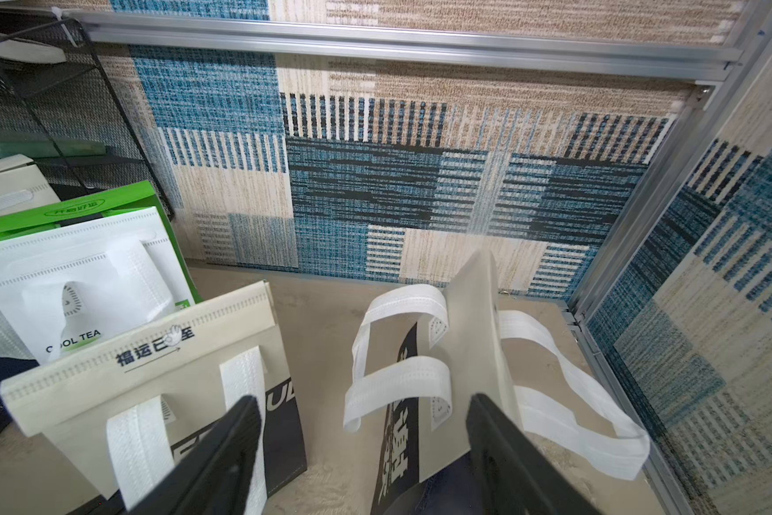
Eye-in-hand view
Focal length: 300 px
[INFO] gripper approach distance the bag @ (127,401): 2.5 in.
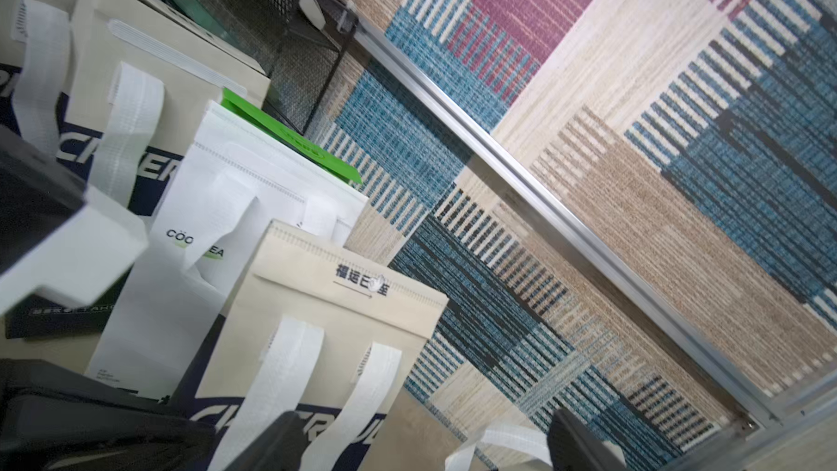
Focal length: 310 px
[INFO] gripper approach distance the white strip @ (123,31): 7.4 in.
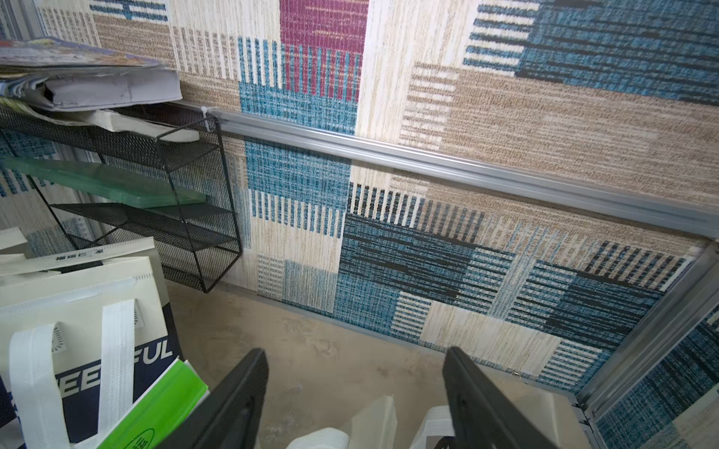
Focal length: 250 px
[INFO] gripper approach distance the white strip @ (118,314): 5.0 in.
